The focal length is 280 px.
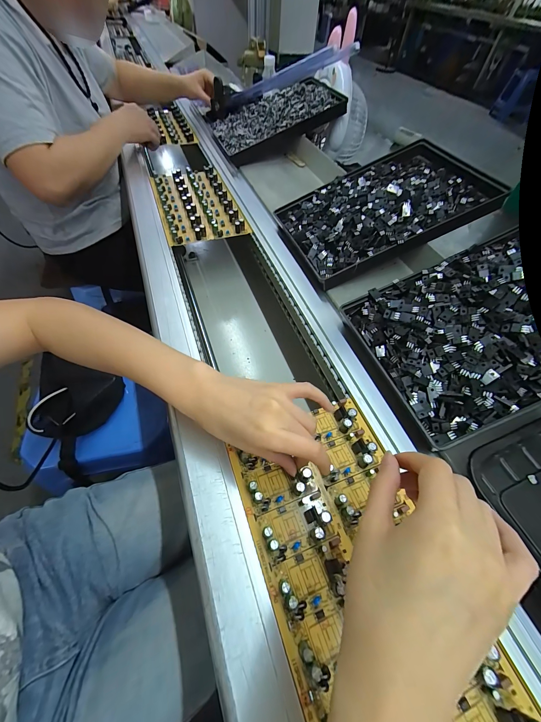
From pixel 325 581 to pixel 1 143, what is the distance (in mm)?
801

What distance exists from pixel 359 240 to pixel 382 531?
372 mm

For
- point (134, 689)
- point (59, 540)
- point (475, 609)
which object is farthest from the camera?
point (59, 540)

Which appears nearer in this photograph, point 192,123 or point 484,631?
point 484,631

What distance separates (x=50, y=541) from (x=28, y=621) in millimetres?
76

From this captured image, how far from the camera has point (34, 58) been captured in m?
0.52

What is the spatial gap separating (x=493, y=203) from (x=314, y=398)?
38.6cm

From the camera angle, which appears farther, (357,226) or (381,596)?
(357,226)

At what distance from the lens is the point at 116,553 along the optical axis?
374mm

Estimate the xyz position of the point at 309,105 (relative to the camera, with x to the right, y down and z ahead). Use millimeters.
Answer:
(84, -555, 609)

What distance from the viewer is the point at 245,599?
21.0 cm

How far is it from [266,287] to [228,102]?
45.6 centimetres

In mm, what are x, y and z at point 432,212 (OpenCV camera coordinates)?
(230, -211, 398)

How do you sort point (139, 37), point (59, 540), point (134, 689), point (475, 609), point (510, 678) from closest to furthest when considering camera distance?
point (475, 609), point (510, 678), point (134, 689), point (59, 540), point (139, 37)

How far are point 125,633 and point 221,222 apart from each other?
0.61 meters

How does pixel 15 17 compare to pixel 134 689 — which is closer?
pixel 134 689

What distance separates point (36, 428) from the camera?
52.8 cm

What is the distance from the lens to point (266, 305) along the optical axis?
700 millimetres

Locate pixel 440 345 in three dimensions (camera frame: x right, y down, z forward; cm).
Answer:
(18.2, -1.6, 29.9)

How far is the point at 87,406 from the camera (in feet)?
1.82

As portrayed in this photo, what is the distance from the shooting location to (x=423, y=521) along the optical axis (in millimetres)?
136

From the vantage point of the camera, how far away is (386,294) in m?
0.35

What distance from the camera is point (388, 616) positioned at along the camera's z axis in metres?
0.13
